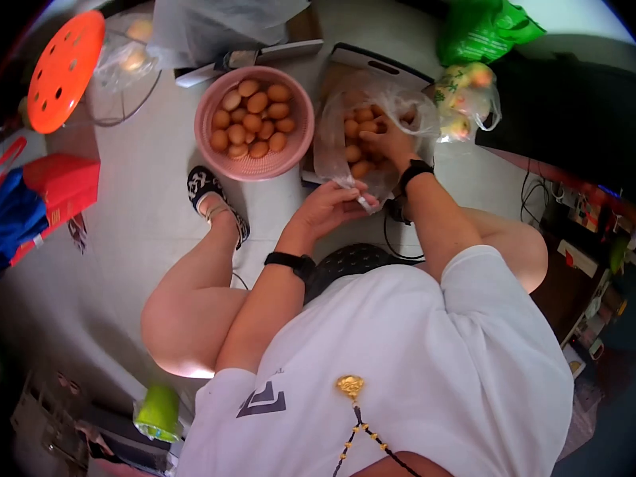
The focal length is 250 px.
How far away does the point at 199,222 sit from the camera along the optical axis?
0.62 meters

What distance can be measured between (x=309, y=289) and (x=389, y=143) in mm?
306

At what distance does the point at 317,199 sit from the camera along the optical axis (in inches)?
15.78

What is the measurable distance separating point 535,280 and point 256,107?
64.0 centimetres

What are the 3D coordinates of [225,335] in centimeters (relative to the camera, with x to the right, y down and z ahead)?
(-12.2, 12.4, 28.5)

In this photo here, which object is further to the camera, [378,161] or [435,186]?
[378,161]

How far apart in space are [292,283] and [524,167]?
99.6cm

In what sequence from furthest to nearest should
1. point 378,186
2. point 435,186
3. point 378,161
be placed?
1. point 378,161
2. point 378,186
3. point 435,186

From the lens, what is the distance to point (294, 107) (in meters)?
0.53

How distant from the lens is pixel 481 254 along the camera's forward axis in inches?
9.88

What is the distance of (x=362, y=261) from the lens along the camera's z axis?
2.206 feet

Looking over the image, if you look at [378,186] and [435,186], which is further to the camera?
[378,186]

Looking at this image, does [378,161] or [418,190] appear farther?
[378,161]

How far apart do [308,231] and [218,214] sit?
0.29m

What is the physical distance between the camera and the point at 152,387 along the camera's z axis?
893 mm

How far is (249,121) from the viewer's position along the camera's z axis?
50.5cm

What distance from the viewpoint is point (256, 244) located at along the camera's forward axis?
71.4 centimetres

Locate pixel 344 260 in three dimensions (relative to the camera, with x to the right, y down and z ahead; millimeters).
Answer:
(76, 62, 690)

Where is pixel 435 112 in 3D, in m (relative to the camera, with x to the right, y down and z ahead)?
(0.218, -0.244, 0.379)

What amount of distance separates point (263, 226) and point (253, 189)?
0.367 feet

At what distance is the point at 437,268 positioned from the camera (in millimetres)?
322

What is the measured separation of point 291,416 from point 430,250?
0.30 meters

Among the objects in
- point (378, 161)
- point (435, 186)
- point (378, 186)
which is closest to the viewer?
point (435, 186)
